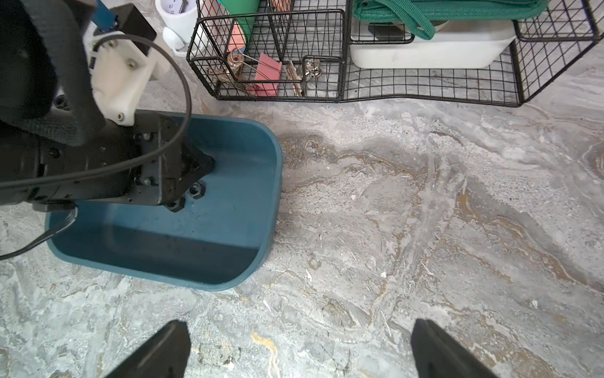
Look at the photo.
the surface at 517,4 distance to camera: 22.5 centimetres
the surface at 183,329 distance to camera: 9.1 centimetres
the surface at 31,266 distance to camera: 31.8 centimetres
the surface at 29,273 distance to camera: 31.5 centimetres
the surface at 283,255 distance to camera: 28.5 centimetres
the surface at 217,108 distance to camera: 36.1 centimetres
